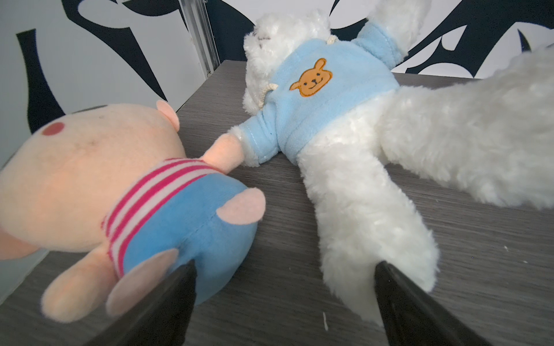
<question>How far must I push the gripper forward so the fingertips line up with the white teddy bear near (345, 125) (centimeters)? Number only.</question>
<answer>9.1</answer>
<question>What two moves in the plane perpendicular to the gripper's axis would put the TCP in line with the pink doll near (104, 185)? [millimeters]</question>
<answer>left by 104; up by 27</answer>
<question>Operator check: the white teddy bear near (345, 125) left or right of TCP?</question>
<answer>right</answer>
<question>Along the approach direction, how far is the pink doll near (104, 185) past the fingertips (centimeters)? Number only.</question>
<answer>3.5</answer>
